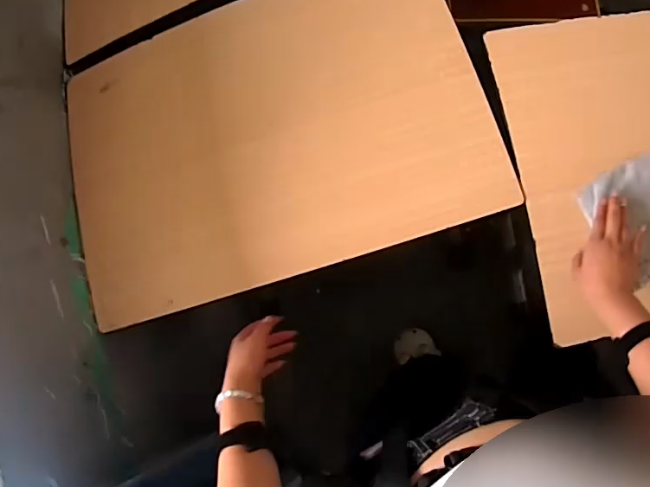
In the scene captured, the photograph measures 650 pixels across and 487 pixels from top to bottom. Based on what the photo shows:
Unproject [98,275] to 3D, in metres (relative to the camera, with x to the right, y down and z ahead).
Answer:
(-0.353, 0.051, 0.778)

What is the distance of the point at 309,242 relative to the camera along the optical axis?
0.705 metres

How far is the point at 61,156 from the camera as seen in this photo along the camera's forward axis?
809 mm

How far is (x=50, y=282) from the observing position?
70.5 cm

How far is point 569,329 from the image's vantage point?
0.601m

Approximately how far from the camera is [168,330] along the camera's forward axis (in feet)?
4.055

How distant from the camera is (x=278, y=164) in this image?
2.373ft

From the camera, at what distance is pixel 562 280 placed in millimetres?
619

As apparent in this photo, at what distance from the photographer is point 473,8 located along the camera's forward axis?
986 mm

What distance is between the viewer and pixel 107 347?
0.784m
